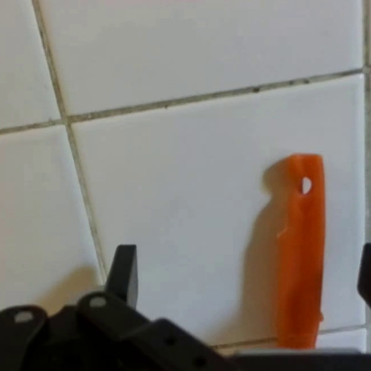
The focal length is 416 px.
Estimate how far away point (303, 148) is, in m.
0.16
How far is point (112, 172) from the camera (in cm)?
16.1
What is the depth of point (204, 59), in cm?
14.8
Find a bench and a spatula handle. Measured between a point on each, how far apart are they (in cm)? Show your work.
Bench: pixel (176, 188), depth ≈ 16.4 cm
Spatula handle: pixel (301, 255), depth ≈ 16.2 cm
Difference across the image ≈ 5.6 cm
Depth difference = 16.4 - 16.2 = 0.2 cm
Distance = √(difference across the image² + depth difference²) = √(5.6² + 0.2²) = 5.6 cm
